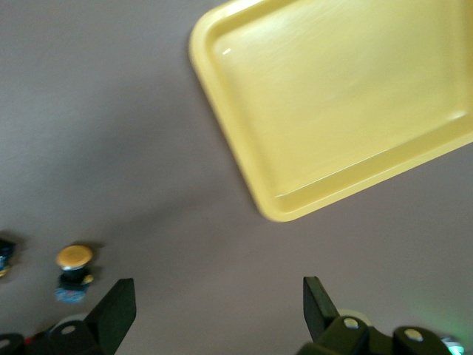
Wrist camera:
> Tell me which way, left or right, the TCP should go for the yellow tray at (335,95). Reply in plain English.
For alignment with the yellow tray at (335,95), the direction of travel is right.
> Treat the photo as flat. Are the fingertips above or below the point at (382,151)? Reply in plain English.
The fingertips appear below the point at (382,151) in the photo.
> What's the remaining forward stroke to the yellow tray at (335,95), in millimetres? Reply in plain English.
Measured along the approach axis, the fingertips are short of the yellow tray at (335,95) by 204 millimetres.
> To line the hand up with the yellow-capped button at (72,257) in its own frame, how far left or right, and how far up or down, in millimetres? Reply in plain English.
The in-plane displacement from the gripper axis to the yellow-capped button at (72,257) amounts to 203 millimetres left and 66 millimetres down.
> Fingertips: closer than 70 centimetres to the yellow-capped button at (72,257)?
Yes.
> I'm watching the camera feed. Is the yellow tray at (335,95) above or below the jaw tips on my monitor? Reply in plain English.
The yellow tray at (335,95) appears above the jaw tips in the picture.
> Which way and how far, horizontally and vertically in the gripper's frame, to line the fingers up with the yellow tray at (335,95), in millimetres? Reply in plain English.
Aligning the claw with the yellow tray at (335,95) in gripper coordinates takes 133 millimetres right and 139 millimetres up.
